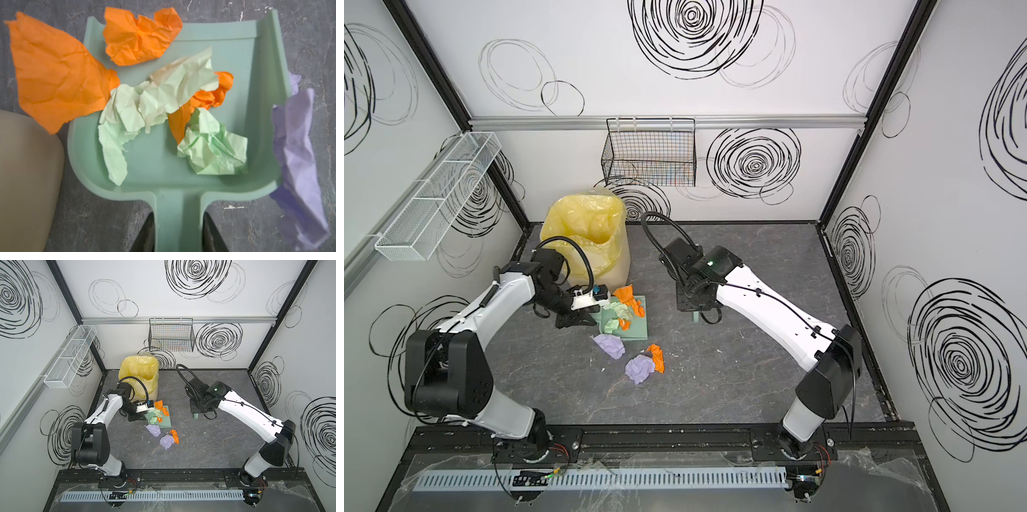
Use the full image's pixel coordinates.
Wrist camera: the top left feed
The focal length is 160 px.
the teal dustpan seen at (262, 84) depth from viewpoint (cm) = 11
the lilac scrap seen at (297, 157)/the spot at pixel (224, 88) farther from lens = spot at pixel (224, 88)
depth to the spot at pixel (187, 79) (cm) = 10
